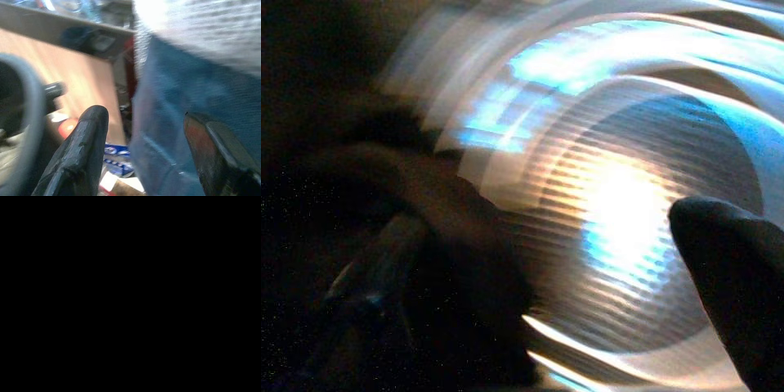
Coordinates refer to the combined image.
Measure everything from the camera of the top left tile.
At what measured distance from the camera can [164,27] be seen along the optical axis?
163 millimetres

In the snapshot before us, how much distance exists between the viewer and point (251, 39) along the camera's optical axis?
11.7cm

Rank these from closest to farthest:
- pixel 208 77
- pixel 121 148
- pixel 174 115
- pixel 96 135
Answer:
pixel 96 135 → pixel 208 77 → pixel 174 115 → pixel 121 148

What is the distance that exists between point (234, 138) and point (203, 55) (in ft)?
0.346

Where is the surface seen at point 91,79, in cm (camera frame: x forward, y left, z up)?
(53.6, 13.2, 5.7)

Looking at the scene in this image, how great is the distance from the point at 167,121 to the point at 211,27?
0.553 feet

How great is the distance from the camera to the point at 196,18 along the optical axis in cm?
13.2

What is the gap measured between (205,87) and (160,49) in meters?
0.067

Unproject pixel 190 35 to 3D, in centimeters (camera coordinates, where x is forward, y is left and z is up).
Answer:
(14.6, -5.2, 5.5)

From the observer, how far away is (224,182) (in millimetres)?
61

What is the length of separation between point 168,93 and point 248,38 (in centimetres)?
12.8

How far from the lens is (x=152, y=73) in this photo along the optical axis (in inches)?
9.51

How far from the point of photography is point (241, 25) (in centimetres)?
11.5

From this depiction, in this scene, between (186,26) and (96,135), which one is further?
(186,26)

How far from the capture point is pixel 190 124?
9.1 centimetres

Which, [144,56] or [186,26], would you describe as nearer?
[186,26]

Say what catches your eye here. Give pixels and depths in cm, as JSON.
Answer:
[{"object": "blue-and-white packet", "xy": [116, 156], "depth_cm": 76.6}]

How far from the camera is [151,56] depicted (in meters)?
0.225
